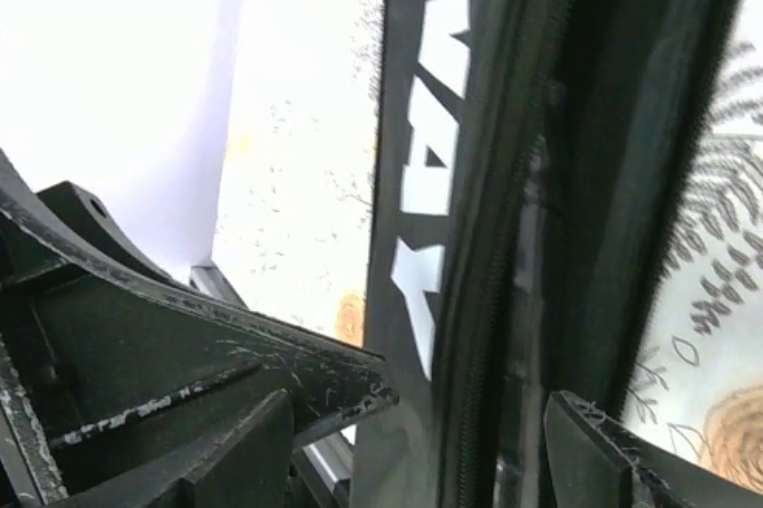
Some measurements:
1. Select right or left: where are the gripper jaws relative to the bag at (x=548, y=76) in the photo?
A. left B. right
A.
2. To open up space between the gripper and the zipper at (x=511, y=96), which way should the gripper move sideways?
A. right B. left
B.
